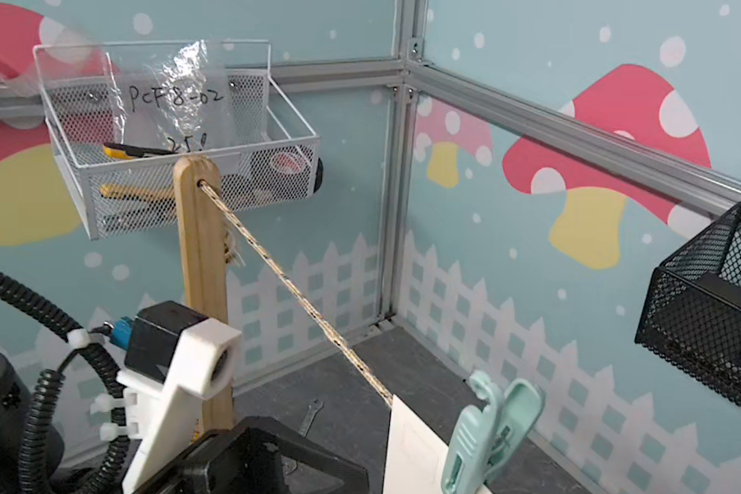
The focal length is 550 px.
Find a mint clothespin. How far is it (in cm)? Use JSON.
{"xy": [496, 427], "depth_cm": 18.6}
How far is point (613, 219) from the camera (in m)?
0.682
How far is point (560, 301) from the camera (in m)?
0.776
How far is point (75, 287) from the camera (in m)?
0.689
